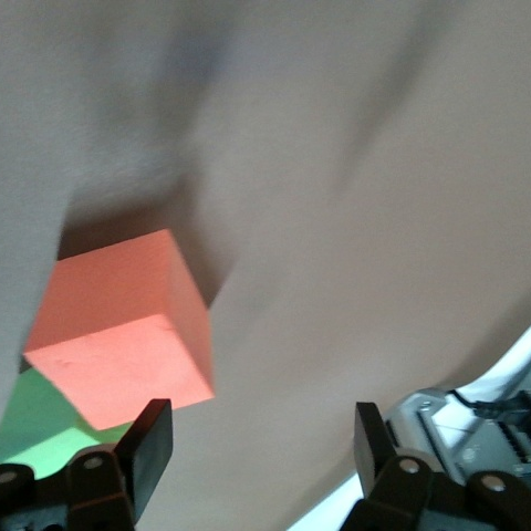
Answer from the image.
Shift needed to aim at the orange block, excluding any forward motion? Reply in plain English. Move 5.5 centimetres left and 3.6 centimetres up.
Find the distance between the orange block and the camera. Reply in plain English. 16.6 centimetres or so.
